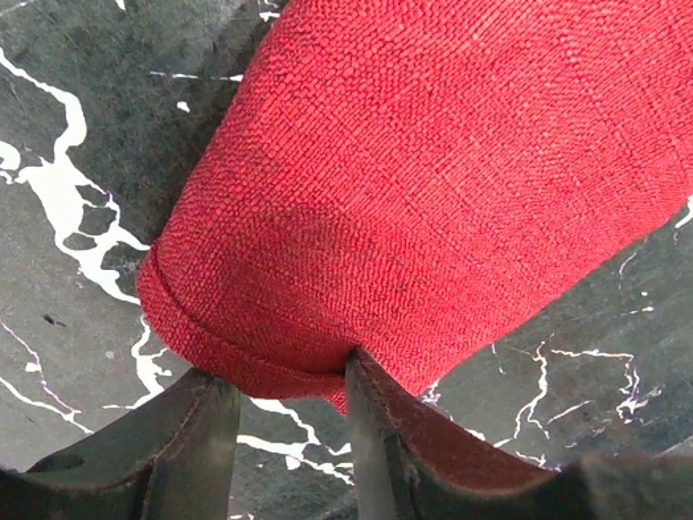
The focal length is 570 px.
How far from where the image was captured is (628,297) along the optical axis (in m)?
0.184

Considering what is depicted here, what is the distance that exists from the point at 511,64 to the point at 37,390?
0.129 meters

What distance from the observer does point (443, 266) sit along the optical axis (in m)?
0.127

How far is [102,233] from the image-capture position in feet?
0.387

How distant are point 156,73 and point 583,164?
85mm

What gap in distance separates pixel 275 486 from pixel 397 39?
0.147 meters

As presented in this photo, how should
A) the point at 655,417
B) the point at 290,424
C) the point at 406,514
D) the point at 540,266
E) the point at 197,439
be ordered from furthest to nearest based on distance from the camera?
the point at 655,417
the point at 290,424
the point at 540,266
the point at 197,439
the point at 406,514

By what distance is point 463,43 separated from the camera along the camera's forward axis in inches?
3.94

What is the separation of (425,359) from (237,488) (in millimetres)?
84

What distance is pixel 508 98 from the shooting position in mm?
107

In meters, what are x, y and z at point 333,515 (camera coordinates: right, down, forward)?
(-0.005, 0.095, 0.209)

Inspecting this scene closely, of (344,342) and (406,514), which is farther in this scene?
(344,342)

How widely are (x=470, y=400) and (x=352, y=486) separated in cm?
5.3

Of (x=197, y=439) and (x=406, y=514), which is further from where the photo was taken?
(x=197, y=439)

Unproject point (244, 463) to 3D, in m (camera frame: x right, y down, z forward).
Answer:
(-0.033, 0.065, 0.176)

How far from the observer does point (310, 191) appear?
10.9cm

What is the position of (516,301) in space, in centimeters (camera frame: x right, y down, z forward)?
(4.1, 1.0, 14.2)

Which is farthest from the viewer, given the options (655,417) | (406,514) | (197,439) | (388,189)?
(655,417)

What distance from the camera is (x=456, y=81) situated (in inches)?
4.08

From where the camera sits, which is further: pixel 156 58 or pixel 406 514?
pixel 156 58

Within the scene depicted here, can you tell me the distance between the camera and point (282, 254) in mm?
115

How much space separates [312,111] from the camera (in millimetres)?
103

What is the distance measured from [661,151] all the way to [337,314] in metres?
0.075
